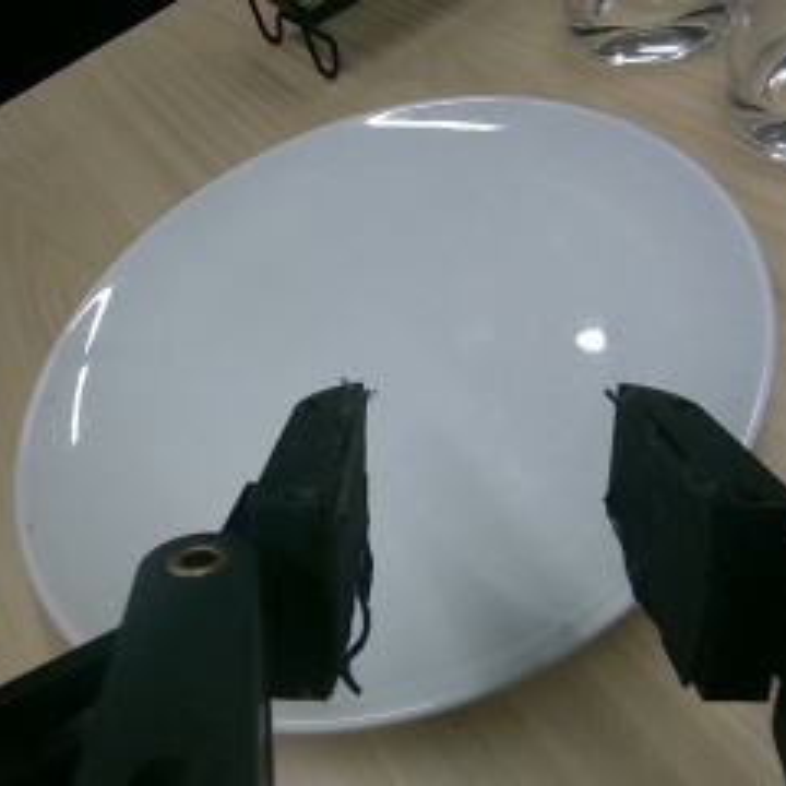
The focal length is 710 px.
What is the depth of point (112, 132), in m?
0.353
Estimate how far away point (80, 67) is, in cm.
41.3
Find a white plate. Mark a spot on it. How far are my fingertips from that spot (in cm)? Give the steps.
Where the fingertips would meet: pixel (483, 446), depth: about 11.2 cm
White plate: pixel (391, 309), depth: about 21.7 cm
Forward = object depth - fingertip depth = 21.7 - 11.2 = 10.5 cm
Right of the fingertips: about -2.0 cm
Down from the fingertips: about -3.4 cm
Straight-line distance = sqrt(forward^2 + right^2 + down^2) = sqrt(10.5^2 + (-2.0)^2 + (-3.4)^2) = 11.2 cm
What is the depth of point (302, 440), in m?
0.086
